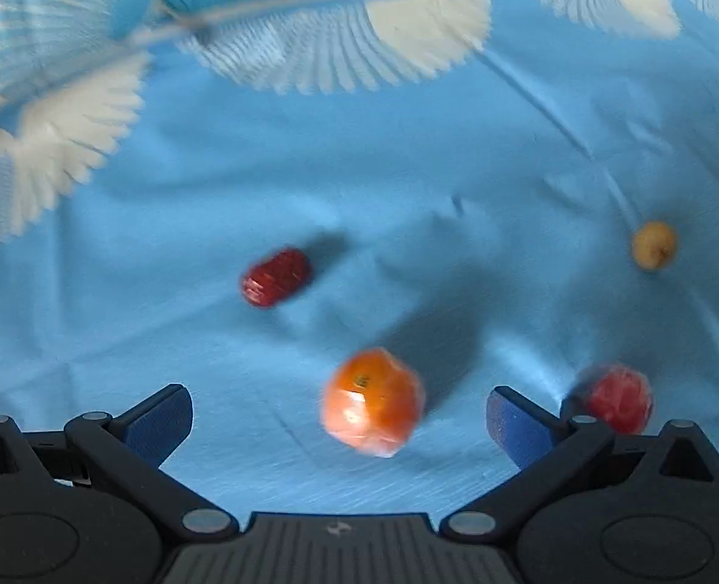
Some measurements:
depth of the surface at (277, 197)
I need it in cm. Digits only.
23.0
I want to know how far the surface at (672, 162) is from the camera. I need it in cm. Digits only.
23.9
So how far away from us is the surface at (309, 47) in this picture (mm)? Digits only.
293
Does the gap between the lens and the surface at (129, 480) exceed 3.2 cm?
Yes.
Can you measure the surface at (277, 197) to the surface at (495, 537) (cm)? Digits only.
20.2
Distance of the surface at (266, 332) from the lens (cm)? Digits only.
19.4
